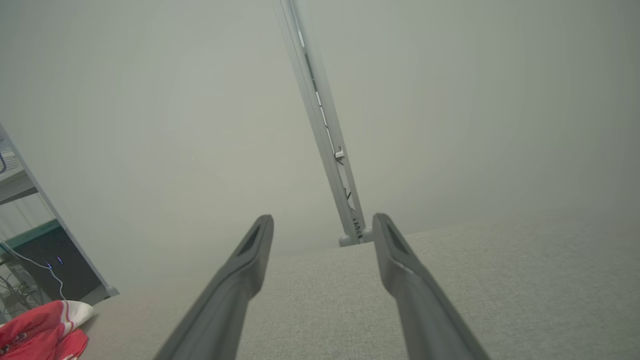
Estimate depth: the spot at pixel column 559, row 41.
50.3 cm
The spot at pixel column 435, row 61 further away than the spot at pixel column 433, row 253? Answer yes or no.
yes
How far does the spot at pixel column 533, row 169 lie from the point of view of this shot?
60.1 cm
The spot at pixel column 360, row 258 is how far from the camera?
40.2 cm
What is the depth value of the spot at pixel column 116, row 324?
41.5 cm
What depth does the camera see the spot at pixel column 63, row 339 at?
37.9 cm
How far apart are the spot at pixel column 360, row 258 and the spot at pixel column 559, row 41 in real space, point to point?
62.9 cm
